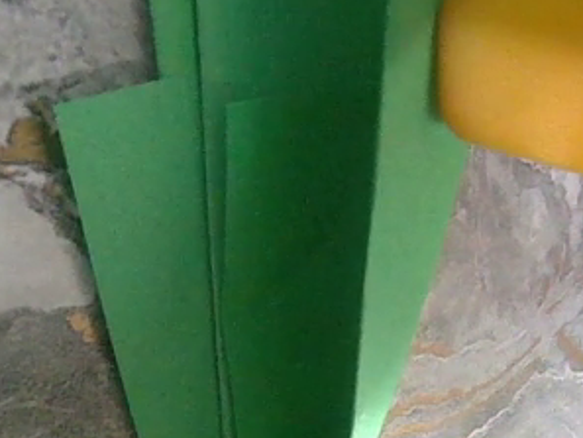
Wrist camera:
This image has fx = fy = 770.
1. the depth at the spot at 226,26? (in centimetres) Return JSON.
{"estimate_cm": 7.5}
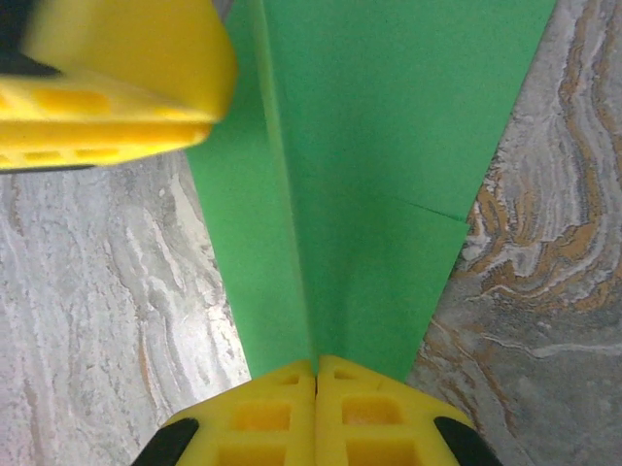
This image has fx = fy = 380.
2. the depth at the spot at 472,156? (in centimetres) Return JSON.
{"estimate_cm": 9.8}
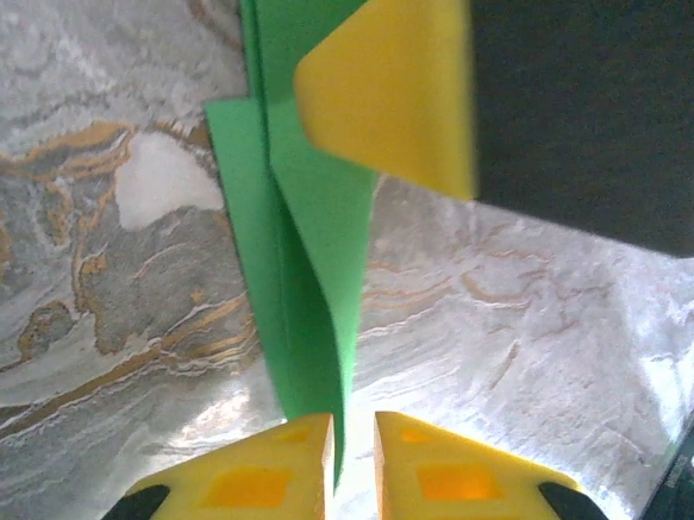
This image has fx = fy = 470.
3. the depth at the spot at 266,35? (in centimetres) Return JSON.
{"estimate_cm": 10.3}
